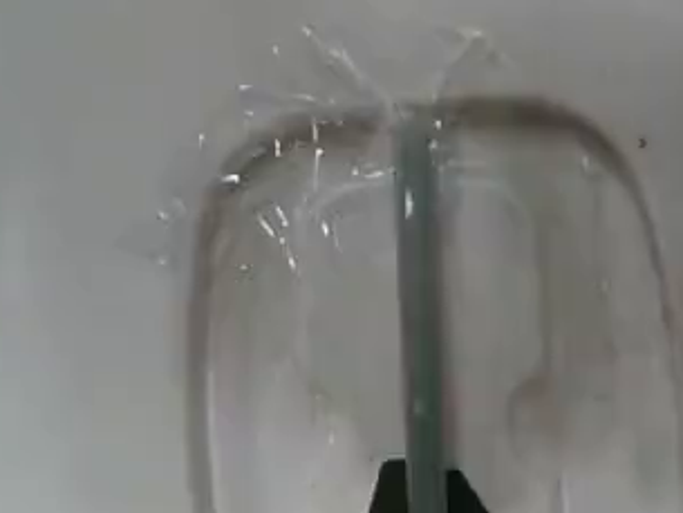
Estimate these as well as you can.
What's the straight distance from pixel (435,28) over to pixel (531,86)? (Unit: cm)
Answer:
2.4 cm
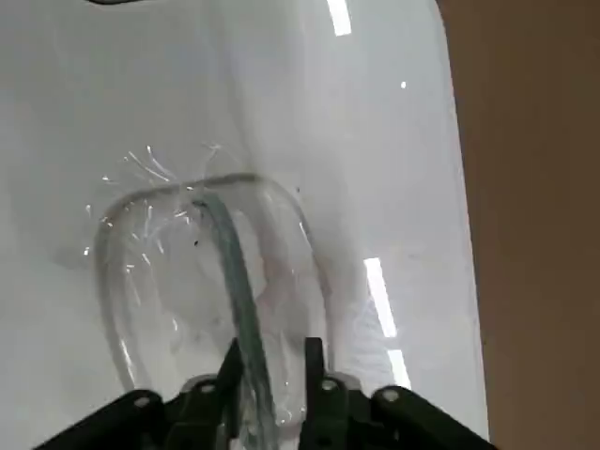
What's the straight distance from pixel (164,42) over to pixel (50,409)? (Unit: cm)
Answer:
18.6 cm
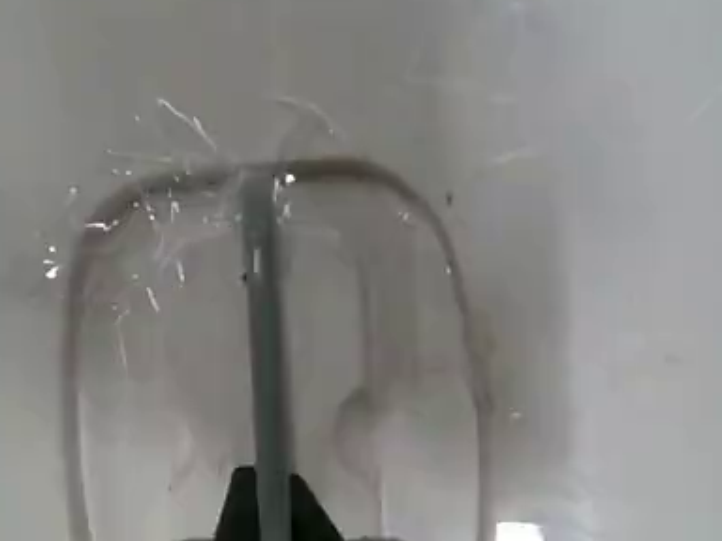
What's the straight distance from pixel (587,205) over to pixel (299,365)? (Unit: cm)
Answer:
7.6 cm
